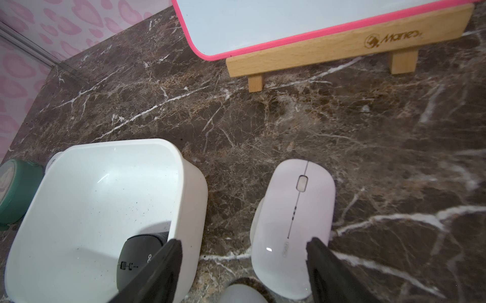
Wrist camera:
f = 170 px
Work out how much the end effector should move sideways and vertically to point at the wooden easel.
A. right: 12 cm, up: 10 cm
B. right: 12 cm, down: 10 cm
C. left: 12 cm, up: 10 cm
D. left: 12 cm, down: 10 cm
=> A. right: 12 cm, up: 10 cm
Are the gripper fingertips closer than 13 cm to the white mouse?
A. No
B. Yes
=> B. Yes
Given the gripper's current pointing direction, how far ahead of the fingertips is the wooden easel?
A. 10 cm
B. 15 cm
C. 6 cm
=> A. 10 cm
